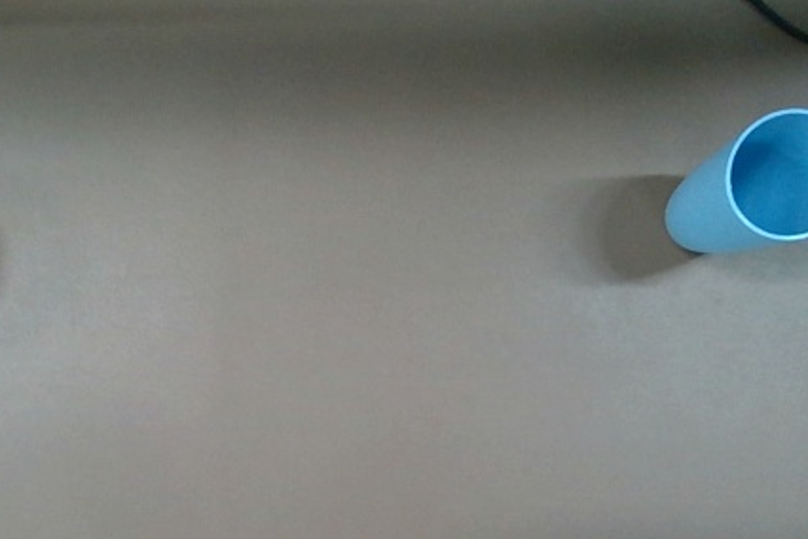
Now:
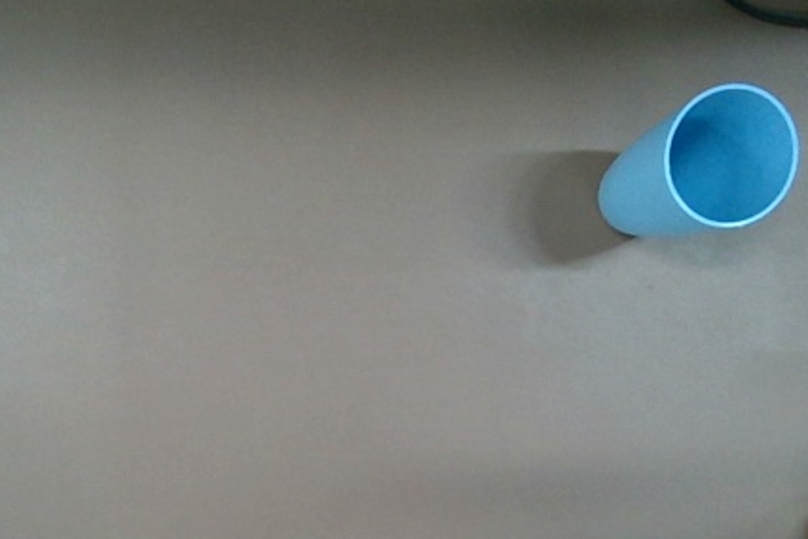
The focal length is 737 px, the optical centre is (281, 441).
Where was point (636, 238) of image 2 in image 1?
[702, 254]
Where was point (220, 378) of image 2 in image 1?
[312, 386]
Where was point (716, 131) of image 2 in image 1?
[777, 153]
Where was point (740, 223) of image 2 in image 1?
[802, 235]
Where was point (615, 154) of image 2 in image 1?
[680, 178]
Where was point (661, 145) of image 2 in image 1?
[722, 167]
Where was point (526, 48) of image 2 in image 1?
[593, 85]
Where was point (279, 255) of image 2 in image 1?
[366, 275]
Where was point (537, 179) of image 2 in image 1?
[605, 202]
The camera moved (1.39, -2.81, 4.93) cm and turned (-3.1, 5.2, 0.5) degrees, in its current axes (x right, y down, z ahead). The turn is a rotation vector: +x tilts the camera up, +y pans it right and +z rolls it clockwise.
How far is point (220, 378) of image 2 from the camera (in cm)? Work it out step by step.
Same point in image 1: (312, 386)
Lens distortion: small
Corrected for the turn = (312, 386) rotated by (3.1, -5.2, -0.5) degrees = (244, 346)
Parallax in y = 346 - 378 = -32 px
Pixels from centre = 346 - 441 = -95 px
Depth = (focal length * move down - pixels from centre * move ahead) / parallax = (737 * (-2.81) - (-95) * 4.93) / (-32) = (-2070.97 - (-468.35)) / (-32) = -1602.62 / (-32) = 50.1 cm
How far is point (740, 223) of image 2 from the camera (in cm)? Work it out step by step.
Same point in image 1: (802, 235)
Lens distortion: small
Corrected for the turn = (802, 235) rotated by (3.1, -5.2, -0.5) degrees = (713, 200)
Parallax in x = 713 - 740 = -27 px
Pixels from centre = 713 - 281 = 432 px
Depth = (focal length * move right - pixels from centre * move ahead) / parallax = (737 * 1.39 - 432 * 4.93) / (-27) = (1024.43 - 2129.76) / (-27) = -1105.33 / (-27) = 40.9 cm
